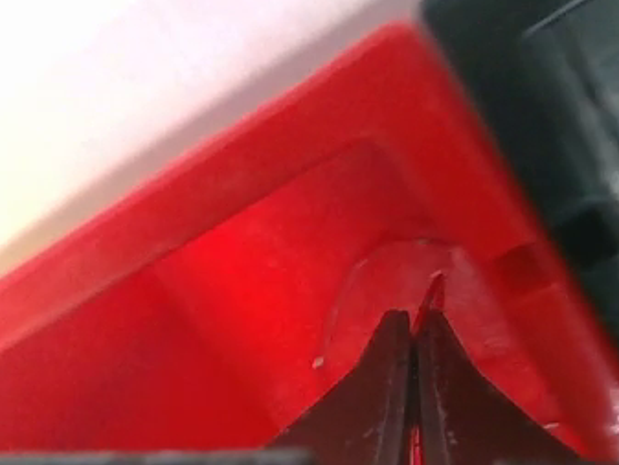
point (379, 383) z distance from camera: 10.1 centimetres
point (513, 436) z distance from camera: 8.0 centimetres
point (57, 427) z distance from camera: 14.9 centimetres
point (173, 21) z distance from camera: 17.1 centimetres
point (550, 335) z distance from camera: 9.0 centimetres
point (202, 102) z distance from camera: 17.8 centimetres
